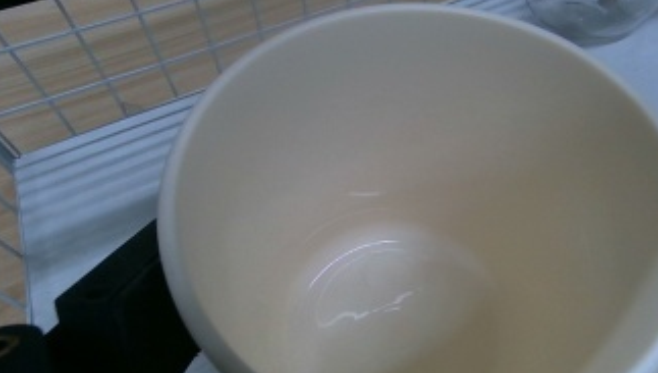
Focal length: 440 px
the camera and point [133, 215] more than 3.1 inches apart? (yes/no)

yes

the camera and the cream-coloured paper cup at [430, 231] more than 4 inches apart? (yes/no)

yes

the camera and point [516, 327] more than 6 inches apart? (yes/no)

no

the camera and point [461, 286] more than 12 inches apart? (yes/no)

no

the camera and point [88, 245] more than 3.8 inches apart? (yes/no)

yes

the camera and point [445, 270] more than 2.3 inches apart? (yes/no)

yes

